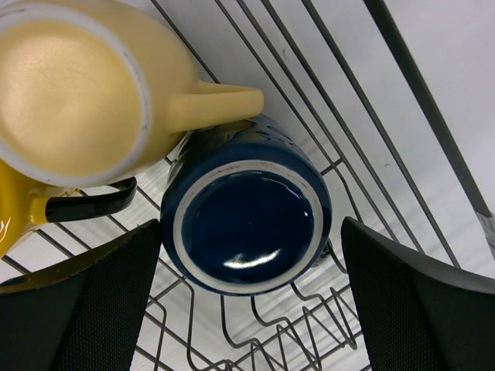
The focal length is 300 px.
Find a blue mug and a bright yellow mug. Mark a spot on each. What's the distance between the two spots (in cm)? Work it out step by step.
Blue mug: pixel (247, 220), depth ≈ 13.9 cm
Bright yellow mug: pixel (11, 212), depth ≈ 12.3 cm
Difference across the image ≈ 9.7 cm
Depth difference = 13.9 − 12.3 = 1.6 cm
Distance = √(difference across the image² + depth difference²) = √(9.7² + 1.6²) = 9.8 cm
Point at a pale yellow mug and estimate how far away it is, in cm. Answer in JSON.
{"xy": [73, 85], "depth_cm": 9.4}
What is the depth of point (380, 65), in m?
0.23
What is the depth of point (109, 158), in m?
0.10
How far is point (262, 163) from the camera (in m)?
0.13
